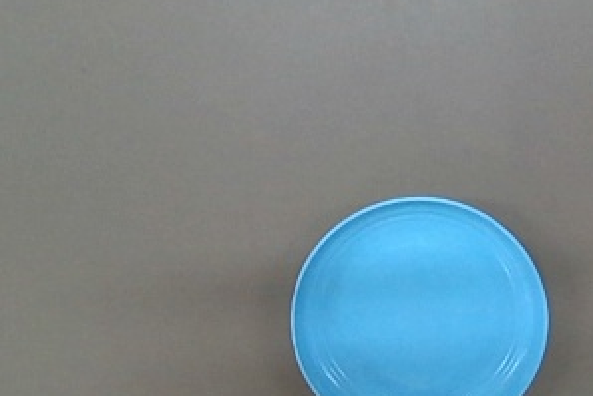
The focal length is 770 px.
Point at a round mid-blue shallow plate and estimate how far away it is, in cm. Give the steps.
Position in the image: (418, 301)
Endpoints: (291, 320), (548, 320)
Size in pixels = 548 − 291 = 257 px
Real size ≈ 19.7 cm
Depth = focal length × real size ÷ size in pixels = 770 × 19.7 ÷ 257 = 59.0 cm
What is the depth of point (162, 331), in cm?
62.0
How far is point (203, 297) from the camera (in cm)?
61.5
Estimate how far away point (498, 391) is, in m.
0.605
